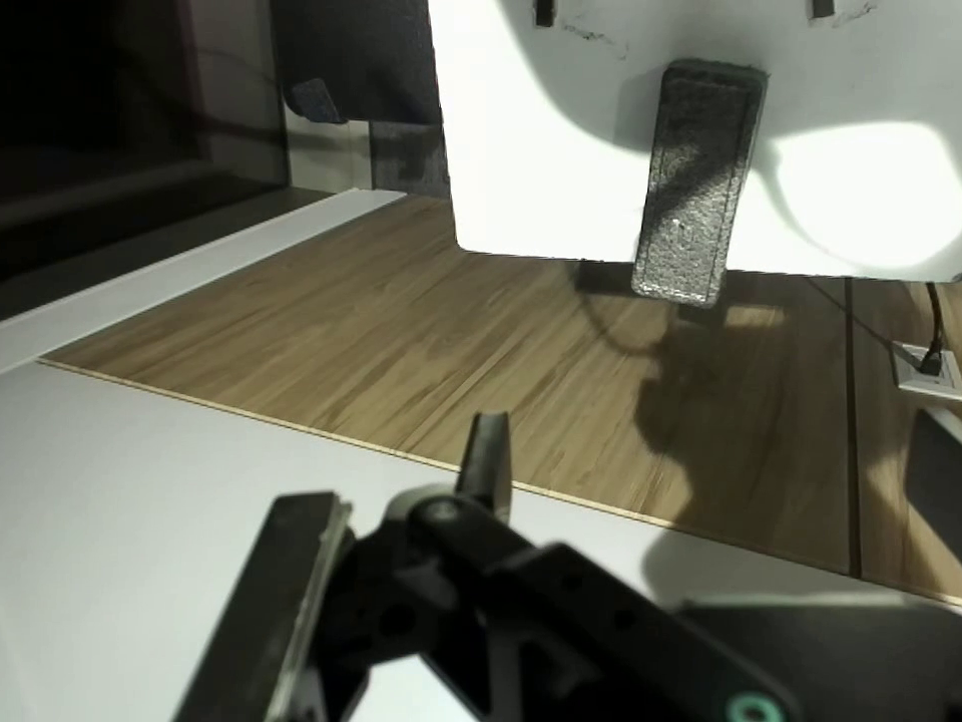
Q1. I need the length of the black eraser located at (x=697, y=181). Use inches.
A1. 5.0 in

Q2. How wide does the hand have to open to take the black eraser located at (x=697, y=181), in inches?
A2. 2.0 in

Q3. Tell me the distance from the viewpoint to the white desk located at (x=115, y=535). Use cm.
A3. 60.3 cm

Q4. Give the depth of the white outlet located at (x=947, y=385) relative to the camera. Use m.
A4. 0.924 m

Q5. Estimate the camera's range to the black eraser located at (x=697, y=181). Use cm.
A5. 38.6 cm

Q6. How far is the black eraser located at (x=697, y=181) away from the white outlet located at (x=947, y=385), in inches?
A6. 26.8 in

